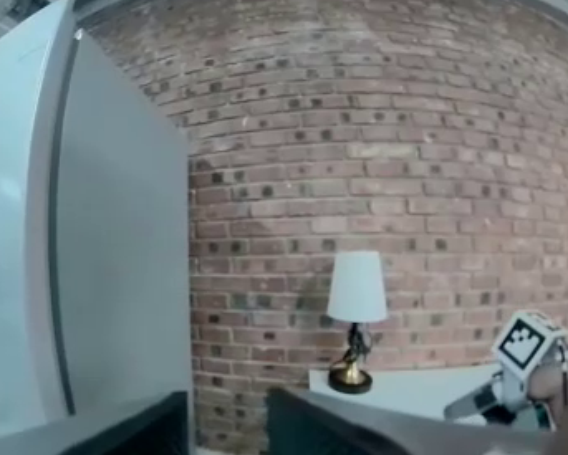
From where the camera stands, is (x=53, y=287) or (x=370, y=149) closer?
(x=53, y=287)

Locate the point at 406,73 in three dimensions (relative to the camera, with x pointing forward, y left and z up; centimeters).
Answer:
(84.4, -45.4, 54.7)

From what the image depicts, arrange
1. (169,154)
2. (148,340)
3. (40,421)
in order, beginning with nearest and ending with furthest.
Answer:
1. (40,421)
2. (148,340)
3. (169,154)

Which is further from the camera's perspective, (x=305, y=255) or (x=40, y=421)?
(x=305, y=255)

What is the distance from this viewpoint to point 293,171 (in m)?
0.810

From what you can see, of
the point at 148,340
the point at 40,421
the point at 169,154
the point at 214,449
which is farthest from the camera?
the point at 214,449

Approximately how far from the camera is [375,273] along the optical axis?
652 mm

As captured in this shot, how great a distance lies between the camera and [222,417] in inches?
28.19

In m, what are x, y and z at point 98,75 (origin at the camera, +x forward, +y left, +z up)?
(0.334, 0.300, 0.285)

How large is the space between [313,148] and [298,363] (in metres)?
0.686

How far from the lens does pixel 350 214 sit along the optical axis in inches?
31.21

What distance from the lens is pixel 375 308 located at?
0.620 m

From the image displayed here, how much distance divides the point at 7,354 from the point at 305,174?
0.830 metres

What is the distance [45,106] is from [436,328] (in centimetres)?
106.5

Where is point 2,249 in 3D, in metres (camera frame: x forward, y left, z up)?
(0.184, 0.337, -0.012)

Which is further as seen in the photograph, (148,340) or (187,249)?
(187,249)

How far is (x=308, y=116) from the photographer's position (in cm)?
83.0

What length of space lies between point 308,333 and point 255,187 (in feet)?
1.608

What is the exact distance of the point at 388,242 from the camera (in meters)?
0.781

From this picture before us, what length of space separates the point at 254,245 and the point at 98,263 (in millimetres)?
505

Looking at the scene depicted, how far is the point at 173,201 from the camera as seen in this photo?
24.69 inches

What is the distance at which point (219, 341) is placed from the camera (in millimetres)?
750

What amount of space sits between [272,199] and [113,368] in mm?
636
